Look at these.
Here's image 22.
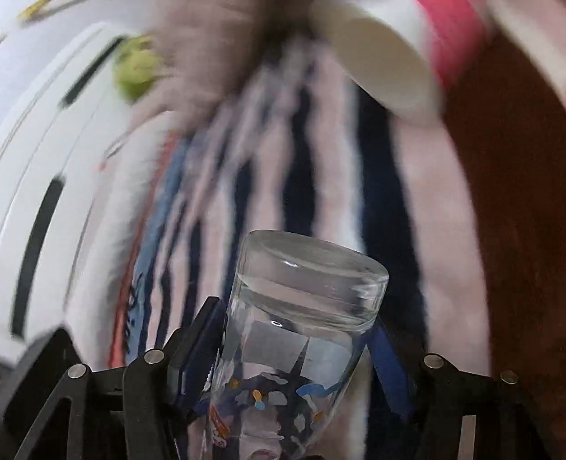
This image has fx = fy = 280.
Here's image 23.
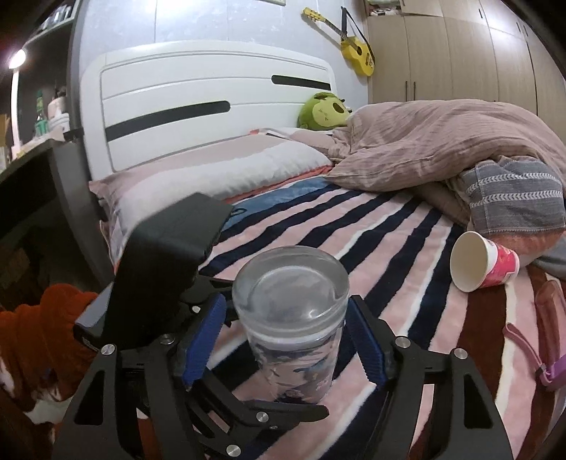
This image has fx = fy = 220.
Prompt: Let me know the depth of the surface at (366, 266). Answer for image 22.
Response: ~3.9 in

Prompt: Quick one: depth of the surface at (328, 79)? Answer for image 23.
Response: ~45.4 in

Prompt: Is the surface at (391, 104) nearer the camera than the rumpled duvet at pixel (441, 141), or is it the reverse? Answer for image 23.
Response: the rumpled duvet at pixel (441, 141)

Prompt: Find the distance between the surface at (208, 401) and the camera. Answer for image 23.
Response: ~3.5 in

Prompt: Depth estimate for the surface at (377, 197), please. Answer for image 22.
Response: ~6.1 in

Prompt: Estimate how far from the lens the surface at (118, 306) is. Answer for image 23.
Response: ~2.6 in

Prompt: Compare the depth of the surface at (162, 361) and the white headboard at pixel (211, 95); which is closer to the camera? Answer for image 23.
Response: the surface at (162, 361)

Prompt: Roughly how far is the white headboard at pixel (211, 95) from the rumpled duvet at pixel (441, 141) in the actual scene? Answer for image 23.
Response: ~33.2 in

